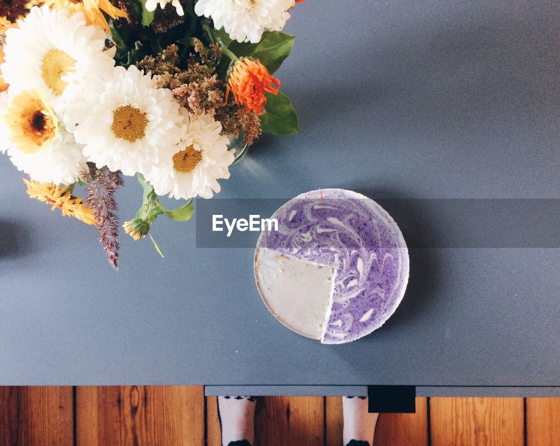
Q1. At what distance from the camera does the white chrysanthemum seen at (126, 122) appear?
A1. 20.1 inches

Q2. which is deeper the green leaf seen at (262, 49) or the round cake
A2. The round cake

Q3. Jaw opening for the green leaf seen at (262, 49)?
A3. 1.6 inches

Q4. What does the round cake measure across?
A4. 7.6 inches

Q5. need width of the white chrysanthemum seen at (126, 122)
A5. 3.7 inches

